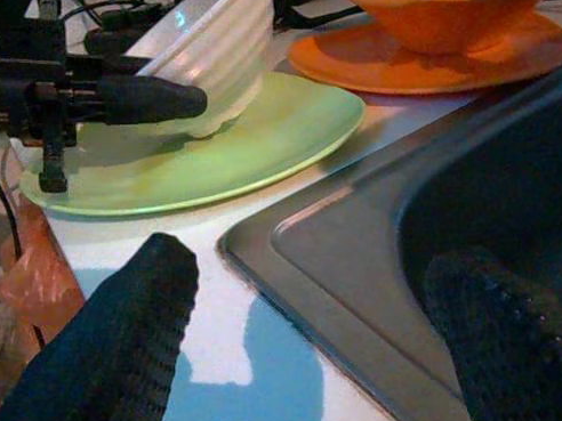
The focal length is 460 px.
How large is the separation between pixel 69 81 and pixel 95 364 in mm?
226

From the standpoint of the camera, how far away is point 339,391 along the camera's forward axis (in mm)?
159

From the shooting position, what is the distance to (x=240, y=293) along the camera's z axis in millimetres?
207

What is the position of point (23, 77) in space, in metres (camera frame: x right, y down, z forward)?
(-0.131, -0.068, 0.234)

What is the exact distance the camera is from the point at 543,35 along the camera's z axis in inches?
14.38

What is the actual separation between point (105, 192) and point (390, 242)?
177 mm

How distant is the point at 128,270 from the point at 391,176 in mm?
200

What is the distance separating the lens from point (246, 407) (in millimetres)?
162

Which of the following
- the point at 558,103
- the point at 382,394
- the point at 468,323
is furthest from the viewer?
the point at 558,103

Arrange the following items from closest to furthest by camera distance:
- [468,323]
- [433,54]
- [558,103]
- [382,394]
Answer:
[468,323] < [382,394] < [558,103] < [433,54]

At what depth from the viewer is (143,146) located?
0.333m

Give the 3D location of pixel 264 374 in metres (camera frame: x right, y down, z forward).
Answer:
(-0.007, 0.062, 0.171)

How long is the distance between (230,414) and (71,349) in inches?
4.38

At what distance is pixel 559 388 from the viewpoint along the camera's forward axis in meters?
0.062

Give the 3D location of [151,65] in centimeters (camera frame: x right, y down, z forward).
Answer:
(-7.2, -8.0, 25.6)

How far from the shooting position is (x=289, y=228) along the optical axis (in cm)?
23.4

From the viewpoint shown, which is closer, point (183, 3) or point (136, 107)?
point (136, 107)

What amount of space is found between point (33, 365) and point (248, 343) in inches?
4.99

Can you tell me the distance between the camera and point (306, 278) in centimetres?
20.5

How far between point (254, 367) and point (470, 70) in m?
0.289

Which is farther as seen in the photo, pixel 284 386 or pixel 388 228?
pixel 388 228

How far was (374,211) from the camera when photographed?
237mm
